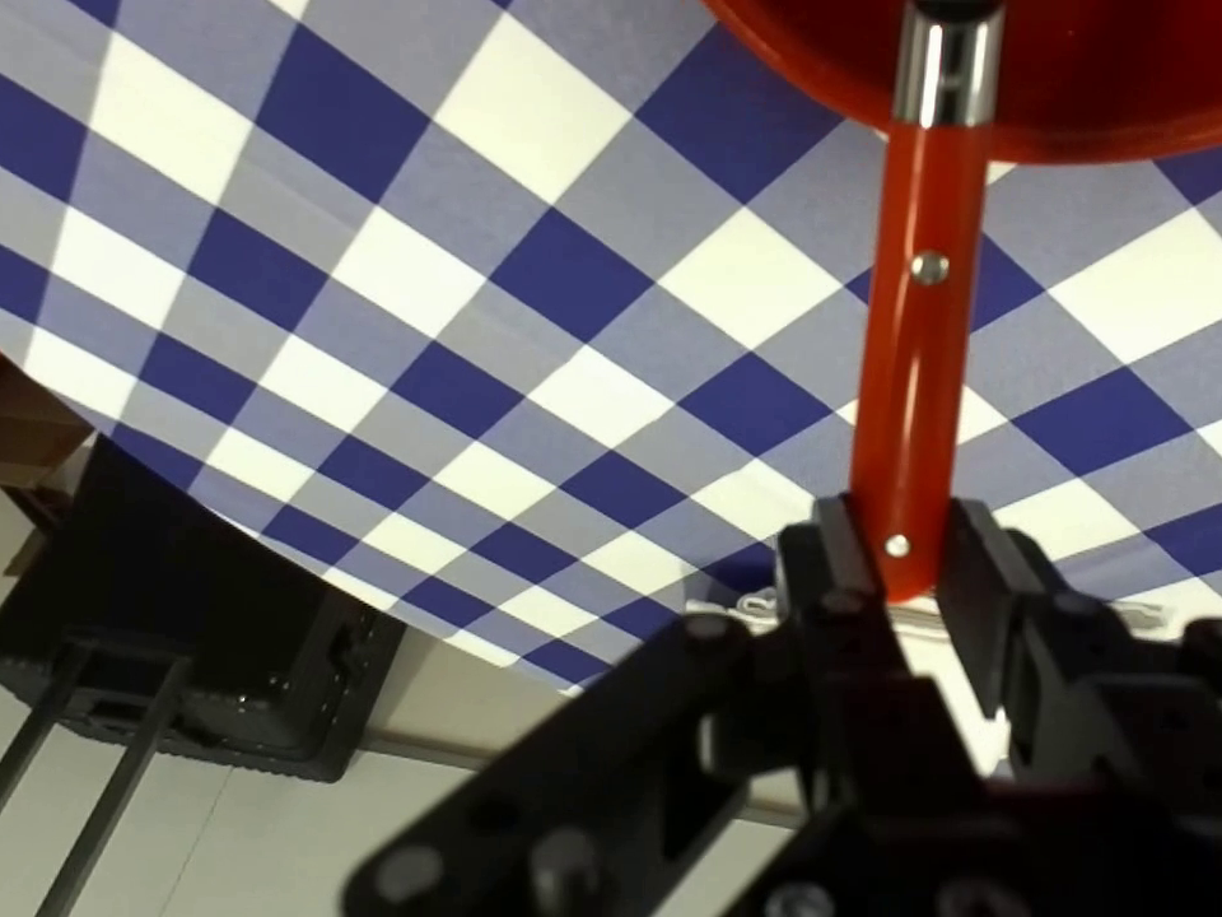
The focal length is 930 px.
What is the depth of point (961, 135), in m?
0.140
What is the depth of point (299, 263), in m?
0.319
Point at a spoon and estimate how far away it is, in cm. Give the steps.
Pixel: (924, 344)
Endpoints: (872, 293), (971, 304)
Span in the image = sqrt((971 - 872)^2 + (304 - 293)^2) = 100 px
Actual span: about 1.6 cm
Depth = focal length * actual span / span in the image = 930 * 1.6 / 100 = 14.9 cm
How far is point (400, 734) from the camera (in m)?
1.290
